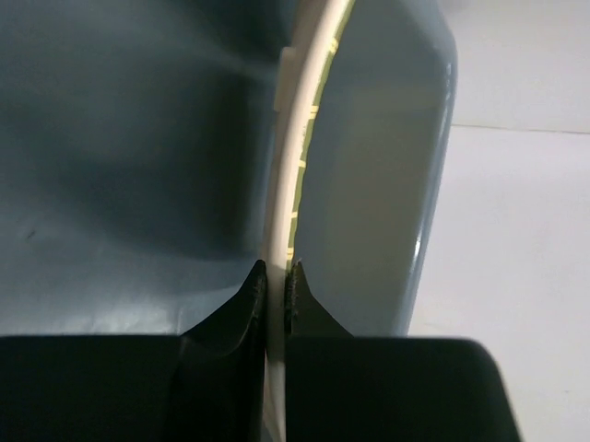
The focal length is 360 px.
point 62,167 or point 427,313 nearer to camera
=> point 62,167
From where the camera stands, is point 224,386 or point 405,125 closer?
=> point 224,386
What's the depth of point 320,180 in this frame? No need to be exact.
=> 36 cm
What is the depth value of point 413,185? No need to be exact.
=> 32 cm
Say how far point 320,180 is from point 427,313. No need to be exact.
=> 41 cm
